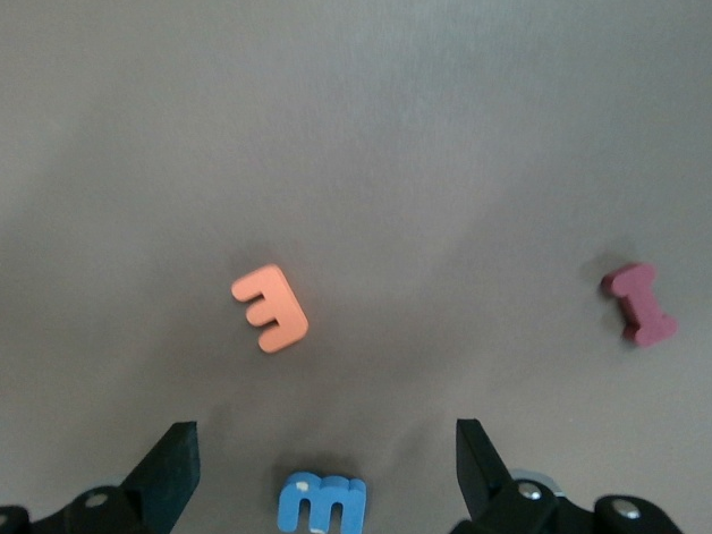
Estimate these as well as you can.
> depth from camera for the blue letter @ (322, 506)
18.4 centimeters
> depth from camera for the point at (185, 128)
17.4 centimeters
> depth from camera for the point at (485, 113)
17.1 centimeters
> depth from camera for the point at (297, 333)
17.4 centimeters
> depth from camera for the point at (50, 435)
19.2 centimeters
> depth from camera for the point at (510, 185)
17.4 centimeters
